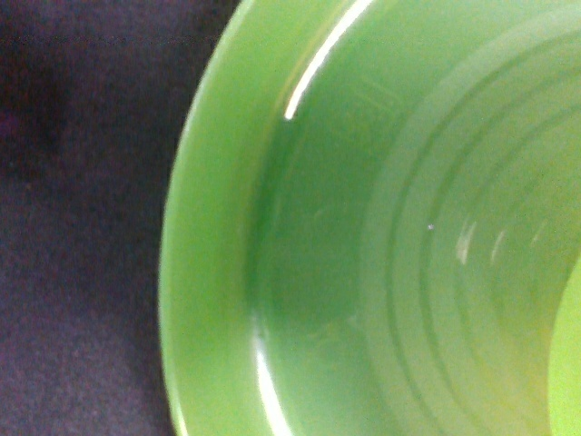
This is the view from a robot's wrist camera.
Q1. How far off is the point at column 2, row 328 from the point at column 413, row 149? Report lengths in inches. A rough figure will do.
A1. 4 inches.

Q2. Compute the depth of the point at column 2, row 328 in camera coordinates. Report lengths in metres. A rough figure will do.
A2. 0.12 metres.

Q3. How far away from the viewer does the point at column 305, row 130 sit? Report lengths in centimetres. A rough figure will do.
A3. 11 centimetres.

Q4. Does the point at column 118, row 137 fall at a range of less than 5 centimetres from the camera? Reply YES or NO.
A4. NO.

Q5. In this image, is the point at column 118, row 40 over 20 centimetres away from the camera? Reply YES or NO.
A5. NO.

